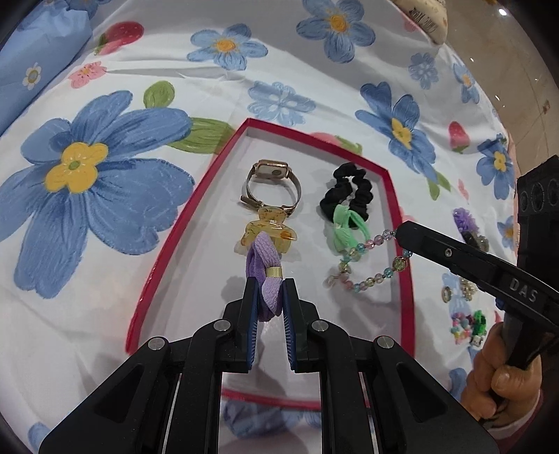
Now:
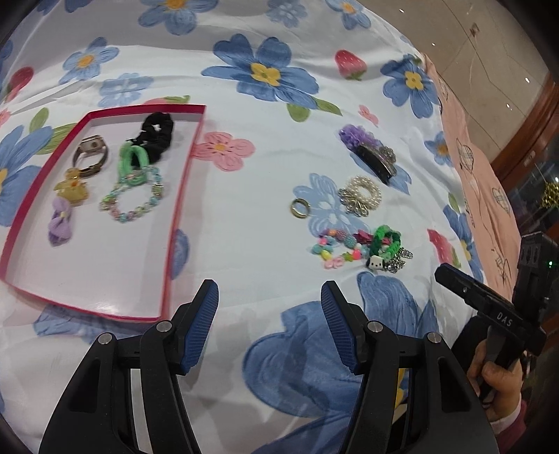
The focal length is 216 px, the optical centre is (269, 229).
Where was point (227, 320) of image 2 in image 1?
hidden
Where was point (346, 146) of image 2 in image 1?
[458, 229]
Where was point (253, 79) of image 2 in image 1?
[394, 136]
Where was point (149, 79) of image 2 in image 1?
[310, 103]
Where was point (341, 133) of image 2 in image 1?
[455, 215]
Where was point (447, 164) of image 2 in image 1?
[509, 247]
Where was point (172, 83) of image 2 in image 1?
[334, 118]
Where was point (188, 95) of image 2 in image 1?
[359, 144]
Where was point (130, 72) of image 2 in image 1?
[283, 83]
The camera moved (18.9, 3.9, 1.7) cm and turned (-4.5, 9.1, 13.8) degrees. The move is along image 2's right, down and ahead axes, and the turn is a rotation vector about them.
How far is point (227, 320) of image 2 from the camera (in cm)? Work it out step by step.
Match in image 1: hidden, so can't triangulate
Depth by eye ≈ 15.3 cm
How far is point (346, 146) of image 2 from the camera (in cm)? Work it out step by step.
Match in image 1: (458, 229)
Lens distortion: too large to triangulate
Depth by eye ≈ 37.0 cm
